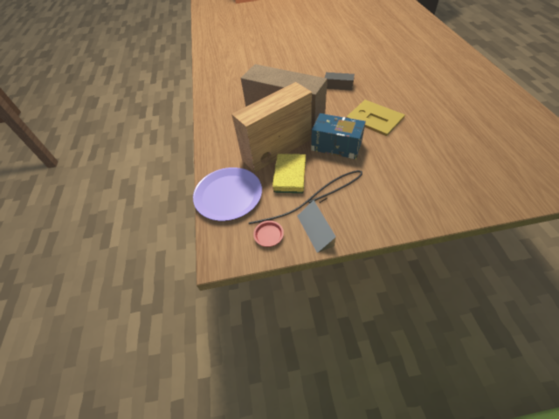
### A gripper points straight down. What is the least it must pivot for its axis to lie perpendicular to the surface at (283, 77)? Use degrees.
0

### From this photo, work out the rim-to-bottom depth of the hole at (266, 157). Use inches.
0.6

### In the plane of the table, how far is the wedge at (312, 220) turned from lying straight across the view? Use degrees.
69

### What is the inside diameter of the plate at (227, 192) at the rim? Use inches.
6.4

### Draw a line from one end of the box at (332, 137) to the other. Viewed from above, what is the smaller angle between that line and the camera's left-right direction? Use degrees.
21

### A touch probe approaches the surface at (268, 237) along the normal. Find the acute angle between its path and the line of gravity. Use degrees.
0

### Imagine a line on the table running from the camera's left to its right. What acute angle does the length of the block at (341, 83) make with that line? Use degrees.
14

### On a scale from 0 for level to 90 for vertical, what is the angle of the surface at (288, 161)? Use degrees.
0

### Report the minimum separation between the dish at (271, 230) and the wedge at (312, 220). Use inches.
1.8

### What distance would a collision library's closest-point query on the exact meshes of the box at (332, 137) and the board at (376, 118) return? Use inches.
2.3

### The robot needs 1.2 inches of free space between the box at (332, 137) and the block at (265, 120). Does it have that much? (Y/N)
N

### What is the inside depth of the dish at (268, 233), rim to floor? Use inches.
0.3

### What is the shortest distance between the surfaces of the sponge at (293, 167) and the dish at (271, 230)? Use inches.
3.6

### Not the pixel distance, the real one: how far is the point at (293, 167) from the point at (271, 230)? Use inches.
7.2

